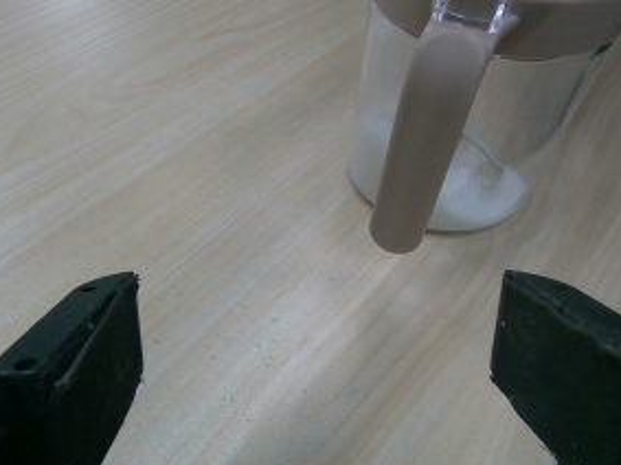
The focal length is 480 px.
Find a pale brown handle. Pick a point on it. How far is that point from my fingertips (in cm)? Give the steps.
Where the fingertips would meet: pixel (321, 295), depth ≈ 11.4 cm
Pale brown handle: pixel (453, 51), depth ≈ 11.5 cm
Forward = object depth - fingertip depth = 11.5 - 11.4 = 0.1 cm
Right of the fingertips ≈ 3.2 cm
Down from the fingertips ≈ -5.9 cm
Straight-line distance = √(forward² + right² + down²) = √(0.1² + 3.2² + (-5.9)²) = 6.7 cm
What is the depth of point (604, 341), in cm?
6.9
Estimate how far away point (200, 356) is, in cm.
16.0
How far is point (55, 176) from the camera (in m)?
0.213
